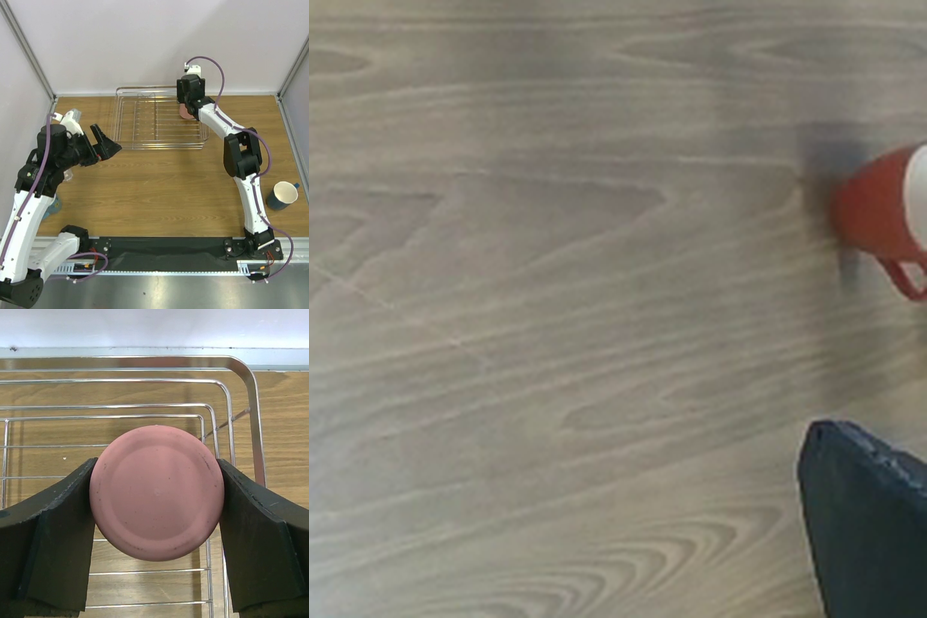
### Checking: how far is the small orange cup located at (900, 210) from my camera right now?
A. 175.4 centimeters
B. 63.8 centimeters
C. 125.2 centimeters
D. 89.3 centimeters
B

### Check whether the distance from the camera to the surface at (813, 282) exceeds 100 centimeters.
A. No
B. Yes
A

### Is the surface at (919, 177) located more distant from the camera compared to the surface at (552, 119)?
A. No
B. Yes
B

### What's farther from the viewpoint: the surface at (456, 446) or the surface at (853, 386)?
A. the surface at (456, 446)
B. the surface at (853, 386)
B

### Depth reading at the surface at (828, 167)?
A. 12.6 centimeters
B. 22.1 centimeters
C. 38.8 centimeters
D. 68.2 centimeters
D

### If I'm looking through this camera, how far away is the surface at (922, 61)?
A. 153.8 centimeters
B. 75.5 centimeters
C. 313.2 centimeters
B

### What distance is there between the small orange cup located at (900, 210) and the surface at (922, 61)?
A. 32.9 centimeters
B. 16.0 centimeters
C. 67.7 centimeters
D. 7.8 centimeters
B

